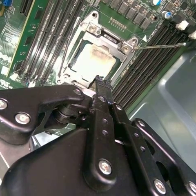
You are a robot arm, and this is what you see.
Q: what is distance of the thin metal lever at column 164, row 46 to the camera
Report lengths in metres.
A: 0.200
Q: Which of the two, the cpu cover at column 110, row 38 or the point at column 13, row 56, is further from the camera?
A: cpu cover at column 110, row 38
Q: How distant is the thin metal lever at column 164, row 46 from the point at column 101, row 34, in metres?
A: 0.079
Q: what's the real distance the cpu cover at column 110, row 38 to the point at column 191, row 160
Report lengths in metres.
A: 0.147
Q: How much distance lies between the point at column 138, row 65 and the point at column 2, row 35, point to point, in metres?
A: 0.170
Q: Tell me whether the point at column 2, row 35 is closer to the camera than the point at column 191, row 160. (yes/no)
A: no
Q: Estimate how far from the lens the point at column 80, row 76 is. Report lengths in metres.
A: 0.210
